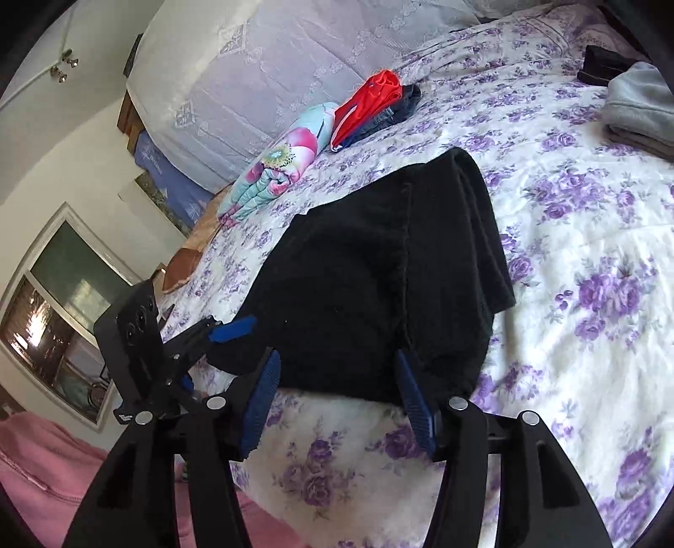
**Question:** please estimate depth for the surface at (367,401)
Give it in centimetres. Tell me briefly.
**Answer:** The range from the camera to the surface at (367,401) is 13.2 centimetres.

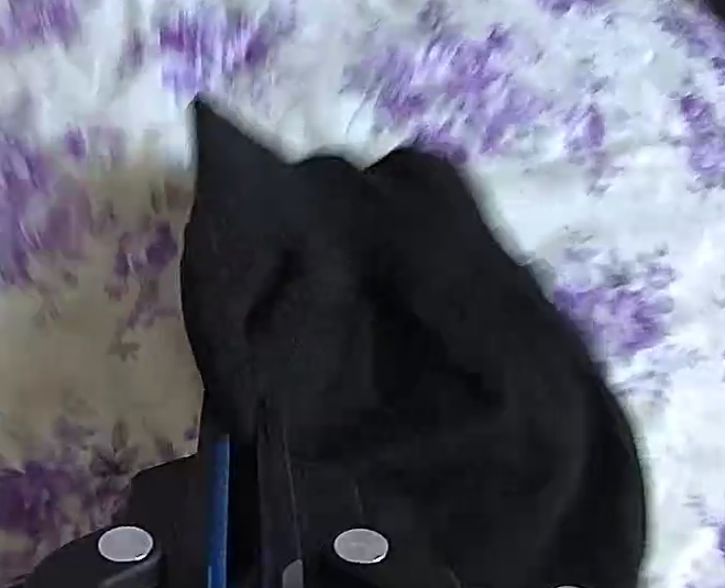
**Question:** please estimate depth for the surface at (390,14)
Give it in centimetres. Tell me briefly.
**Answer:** The range from the camera to the surface at (390,14) is 26.1 centimetres.

